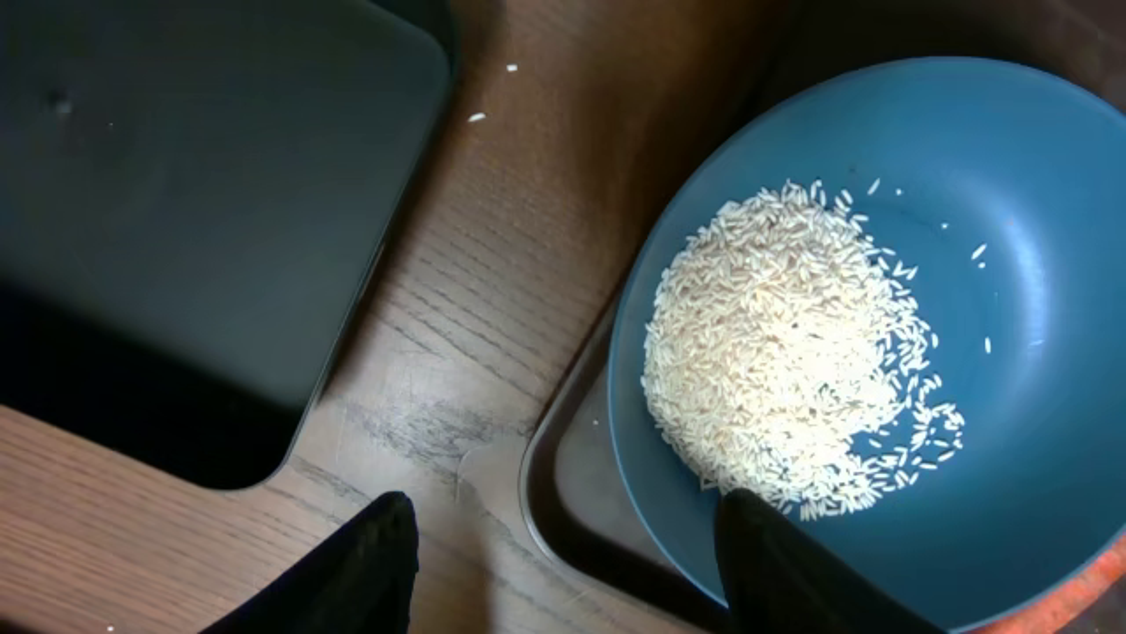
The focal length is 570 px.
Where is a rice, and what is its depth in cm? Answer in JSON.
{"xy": [783, 328], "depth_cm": 22.3}
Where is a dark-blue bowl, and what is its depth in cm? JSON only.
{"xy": [975, 132], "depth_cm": 19.6}
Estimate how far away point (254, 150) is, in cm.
21.4
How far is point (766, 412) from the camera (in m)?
0.23
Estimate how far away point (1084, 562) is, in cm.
20.2
